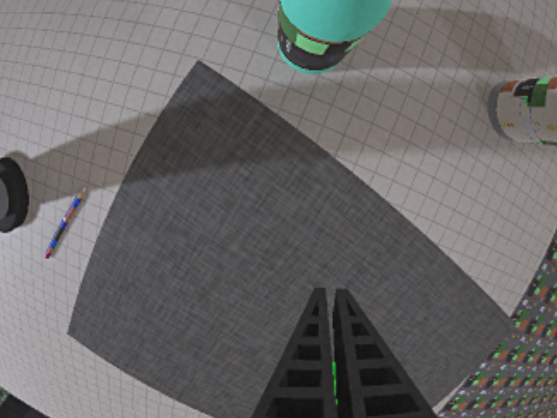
Operator: How far forward must the end effector still travel before its fingertips come level with the pen located at <64, 223>? Report lengths in cm. Reply in plain English.
Robot: 13.6cm from the fingertips.
Operator: Give the depth of pixel <220, 189> relative to the camera. Report lengths in cm. Reply in plain English.
Robot: 26.1cm.
Operator: Does the pen located at <64, 223> sit on the left-hand side of the gripper in this picture? True or false?
Robot: true
Operator: how far is pixel <220, 189> off the gripper centerline, left or right? Report lengths in cm. Reply in plain English.
Robot: Should be 8.8cm left.
